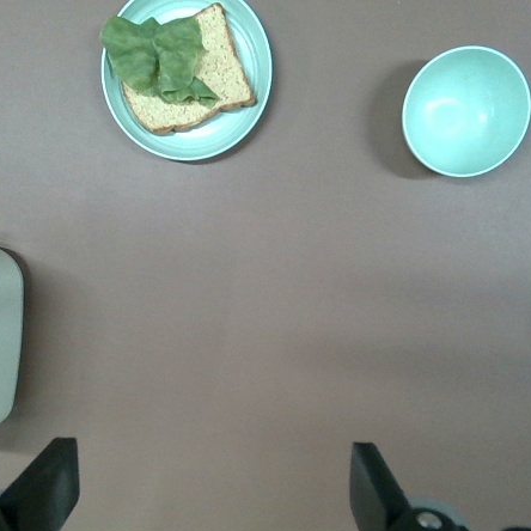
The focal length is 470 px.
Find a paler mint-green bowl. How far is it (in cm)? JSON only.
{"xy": [468, 101], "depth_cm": 53.1}
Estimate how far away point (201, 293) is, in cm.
60.4
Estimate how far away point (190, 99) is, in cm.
54.0
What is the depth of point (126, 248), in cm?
60.0
